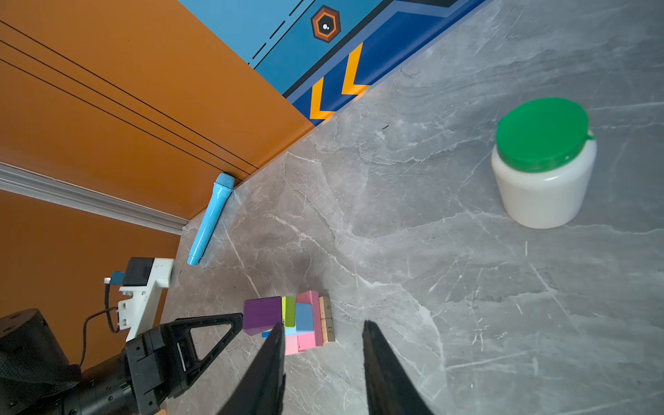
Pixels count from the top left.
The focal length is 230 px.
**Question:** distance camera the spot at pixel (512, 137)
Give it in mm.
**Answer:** Close to 141 millimeters.

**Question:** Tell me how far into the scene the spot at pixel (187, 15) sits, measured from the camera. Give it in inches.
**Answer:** That's 13.1 inches.

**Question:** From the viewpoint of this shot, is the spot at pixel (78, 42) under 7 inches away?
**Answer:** no

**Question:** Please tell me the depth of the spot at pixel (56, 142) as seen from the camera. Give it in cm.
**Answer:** It's about 50.2 centimeters away.

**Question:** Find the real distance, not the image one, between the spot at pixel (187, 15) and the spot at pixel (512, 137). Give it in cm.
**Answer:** Close to 42.0 centimeters.

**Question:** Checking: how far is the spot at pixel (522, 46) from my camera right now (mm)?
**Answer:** Roughly 260 millimeters from the viewpoint.

